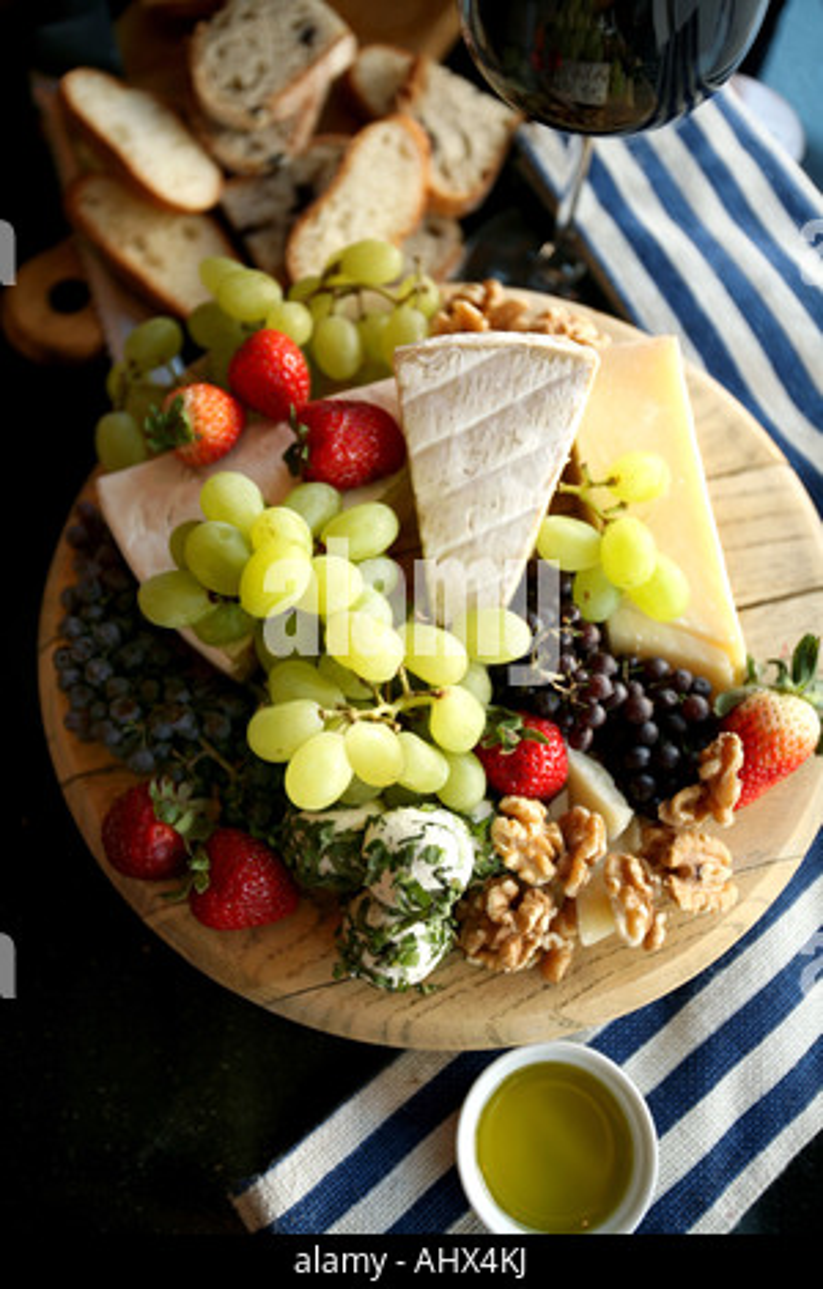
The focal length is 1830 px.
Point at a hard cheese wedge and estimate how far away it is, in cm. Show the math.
Pixel: (676, 516)
Endpoints: (626, 344), (720, 689)
Size in pixels = √((720 - 626)² + (689 - 344)²) = 358 px
Real size ≈ 14.4 cm
Distance = focal length × real size / size in pixels = 1830 × 14.4 / 358 = 73.6 cm
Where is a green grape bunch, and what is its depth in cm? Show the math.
Pixel: (338, 643)
Endpoints: (201, 511), (484, 791)
Size in pixels = √((484 - 201)² + (791 - 511)²) = 398 px
Real size ≈ 14.6 cm
Distance = focal length × real size / size in pixels = 1830 × 14.6 / 398 = 67.1 cm
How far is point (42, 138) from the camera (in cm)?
94.2
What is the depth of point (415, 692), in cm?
67.8
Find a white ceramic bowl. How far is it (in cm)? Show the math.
Pixel: (624, 1101)
Endpoints: (459, 1123), (657, 1150)
Size in pixels = √((657 - 459)² + (1150 - 1123)²) = 200 px
Real size ≈ 7.6 cm
Distance = focal length × real size / size in pixels = 1830 × 7.6 / 200 = 69.5 cm
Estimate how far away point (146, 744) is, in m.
0.705
